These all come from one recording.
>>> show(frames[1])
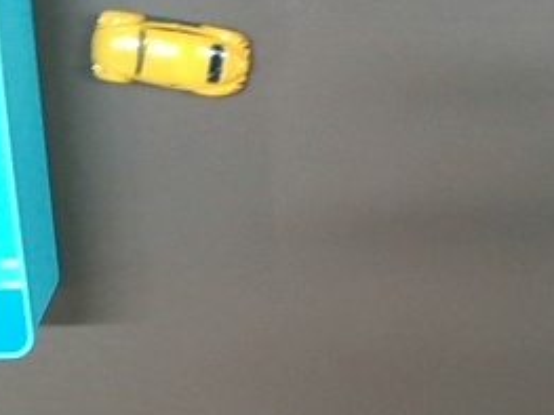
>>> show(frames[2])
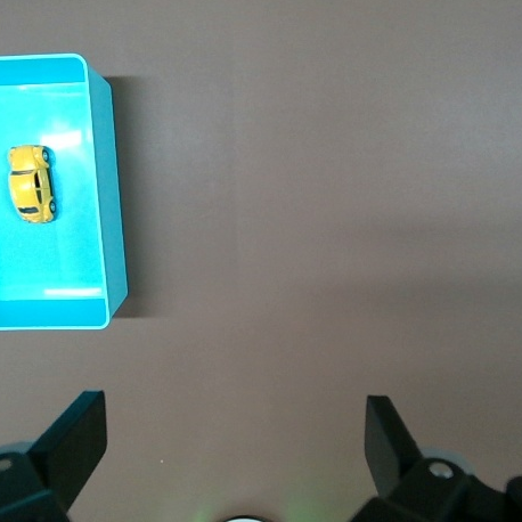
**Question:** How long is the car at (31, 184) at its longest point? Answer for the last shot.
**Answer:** 10.3 centimetres.

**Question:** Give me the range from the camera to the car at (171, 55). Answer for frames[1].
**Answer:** 53.7 centimetres.

